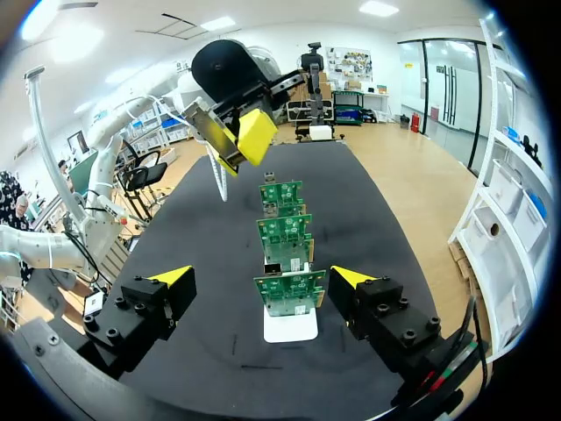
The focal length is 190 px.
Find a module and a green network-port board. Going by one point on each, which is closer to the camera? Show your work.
Module: at (293, 294), depth ≈ 17.7 cm
Green network-port board: at (287, 243), depth ≈ 24.0 cm
Compare the depths: 17.7 < 24.0
Answer: module
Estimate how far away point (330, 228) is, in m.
0.382
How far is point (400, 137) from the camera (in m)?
2.644
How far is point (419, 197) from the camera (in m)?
1.403
